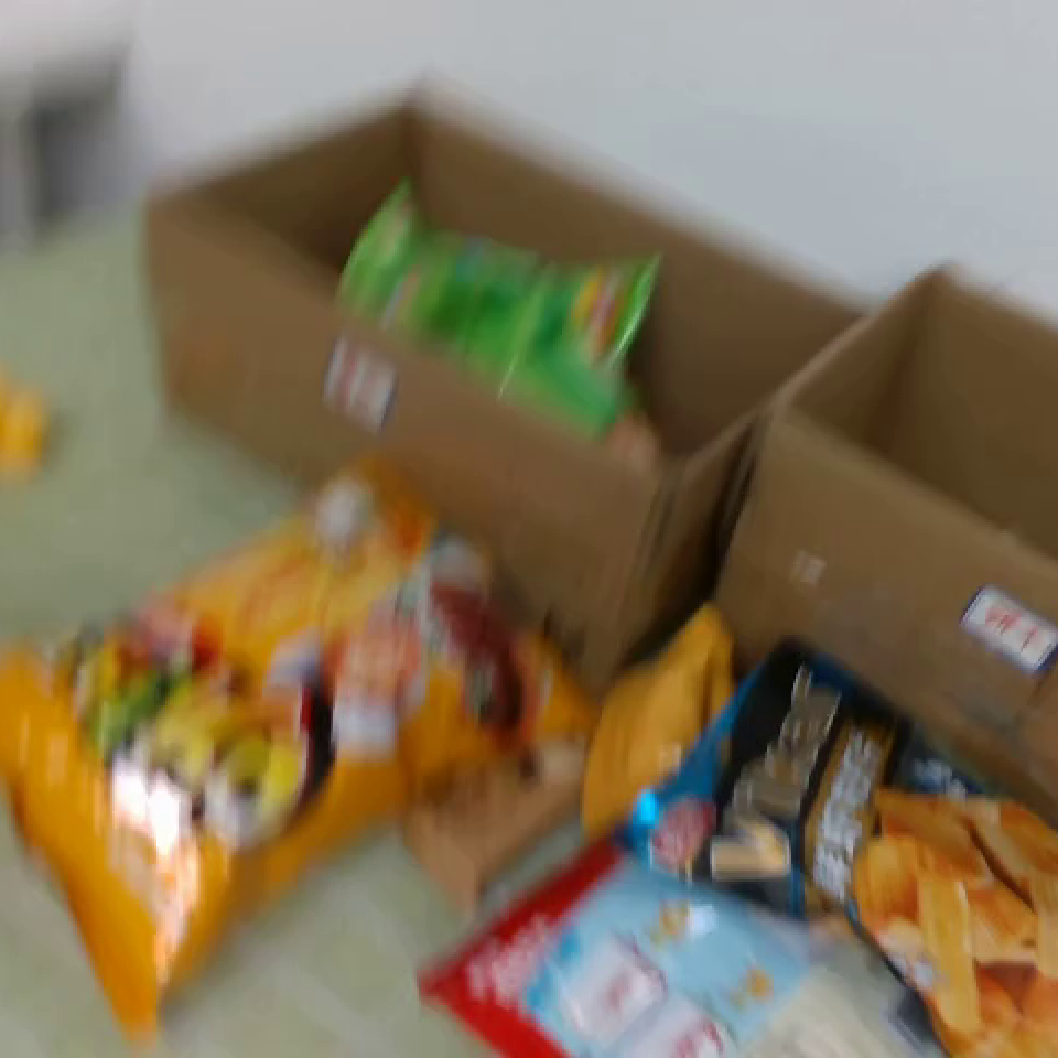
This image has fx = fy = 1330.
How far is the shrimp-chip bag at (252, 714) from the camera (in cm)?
53.3
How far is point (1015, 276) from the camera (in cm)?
66.7
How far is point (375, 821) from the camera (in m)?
0.56
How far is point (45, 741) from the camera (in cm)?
50.4
